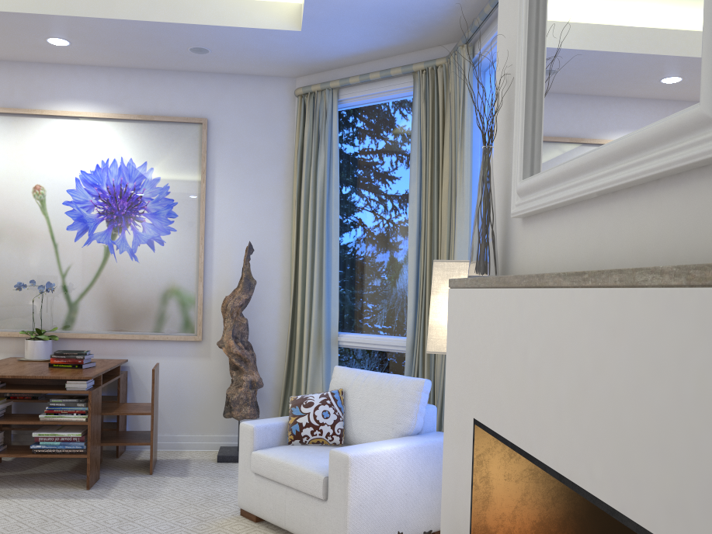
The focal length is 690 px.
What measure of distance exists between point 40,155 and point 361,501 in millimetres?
3161

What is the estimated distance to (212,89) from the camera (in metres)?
4.58

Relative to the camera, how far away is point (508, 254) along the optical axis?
181cm

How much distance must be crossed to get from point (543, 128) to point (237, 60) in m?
3.14

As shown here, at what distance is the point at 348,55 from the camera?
420cm

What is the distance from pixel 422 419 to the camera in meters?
3.05

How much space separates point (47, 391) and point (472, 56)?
2.79 m

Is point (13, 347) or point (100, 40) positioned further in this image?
point (13, 347)

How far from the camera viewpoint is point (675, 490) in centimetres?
85

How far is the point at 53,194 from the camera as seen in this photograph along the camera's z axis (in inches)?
174

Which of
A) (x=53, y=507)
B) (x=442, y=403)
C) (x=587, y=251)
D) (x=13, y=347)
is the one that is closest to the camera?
(x=587, y=251)

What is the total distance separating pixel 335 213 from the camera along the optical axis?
172 inches

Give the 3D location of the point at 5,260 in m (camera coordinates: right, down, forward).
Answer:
(-2.25, -0.04, 4.38)

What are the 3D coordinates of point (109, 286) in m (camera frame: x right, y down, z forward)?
(-1.61, 0.12, 4.45)

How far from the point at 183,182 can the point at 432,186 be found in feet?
5.48

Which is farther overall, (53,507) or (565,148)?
(53,507)

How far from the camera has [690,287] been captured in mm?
855

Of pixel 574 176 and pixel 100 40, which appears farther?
pixel 100 40

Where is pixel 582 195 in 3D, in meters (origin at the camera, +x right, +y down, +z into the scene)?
(0.43, -0.13, 1.32)

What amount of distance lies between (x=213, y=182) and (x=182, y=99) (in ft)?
1.87

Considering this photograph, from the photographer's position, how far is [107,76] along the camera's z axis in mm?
4508

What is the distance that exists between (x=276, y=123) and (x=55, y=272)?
1.74m

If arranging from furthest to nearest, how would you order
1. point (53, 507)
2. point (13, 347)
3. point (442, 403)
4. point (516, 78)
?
point (13, 347) → point (442, 403) → point (53, 507) → point (516, 78)
